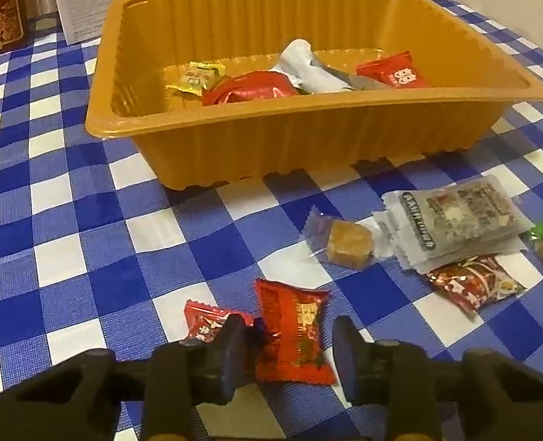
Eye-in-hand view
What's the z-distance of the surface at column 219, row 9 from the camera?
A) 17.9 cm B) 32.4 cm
B
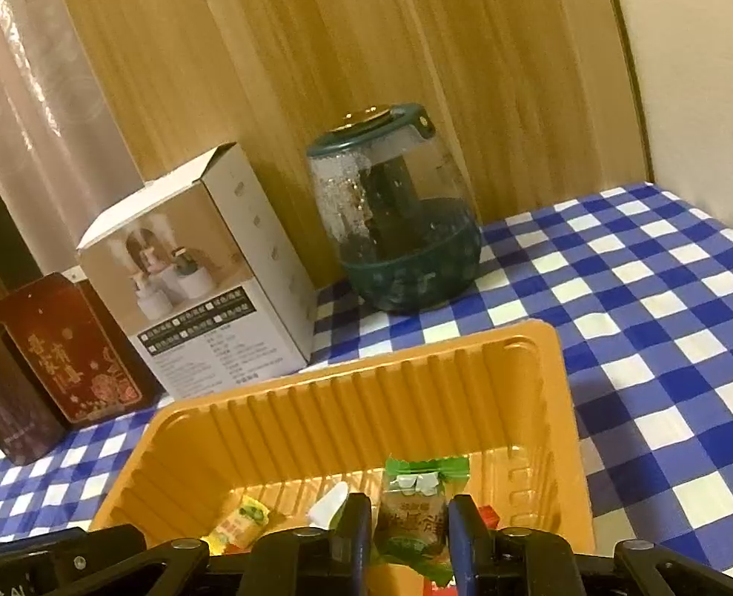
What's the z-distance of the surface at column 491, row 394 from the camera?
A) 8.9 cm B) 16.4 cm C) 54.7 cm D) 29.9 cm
D
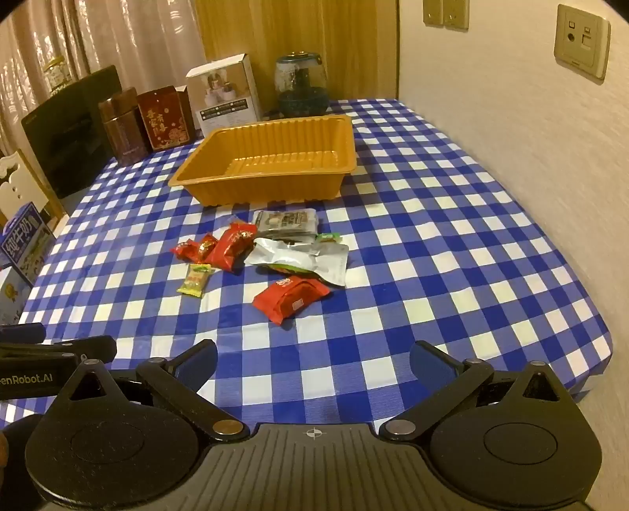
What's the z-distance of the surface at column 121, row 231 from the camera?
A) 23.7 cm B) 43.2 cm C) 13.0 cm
B
